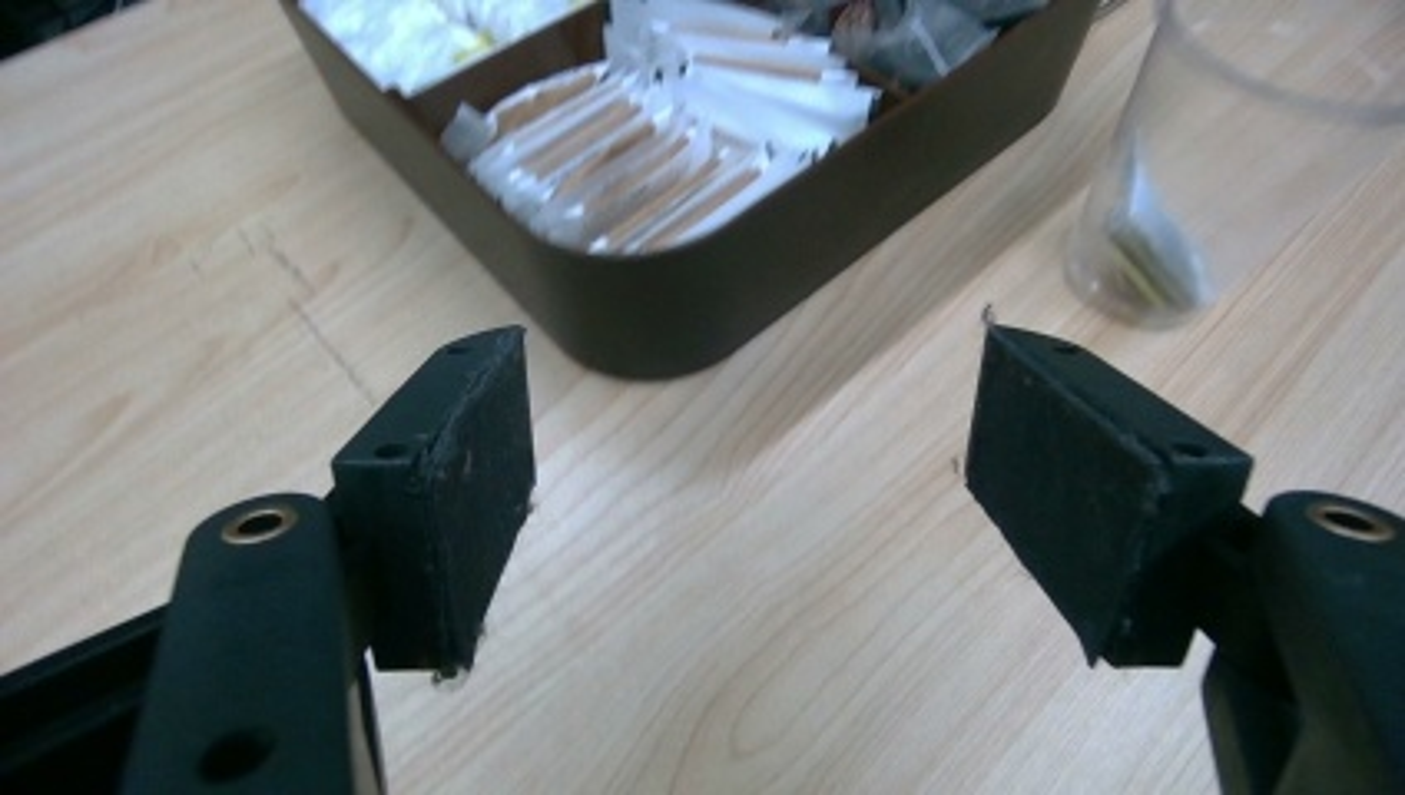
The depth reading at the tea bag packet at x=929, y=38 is 22.9 centimeters.
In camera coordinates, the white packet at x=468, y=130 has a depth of 23.1 centimeters.
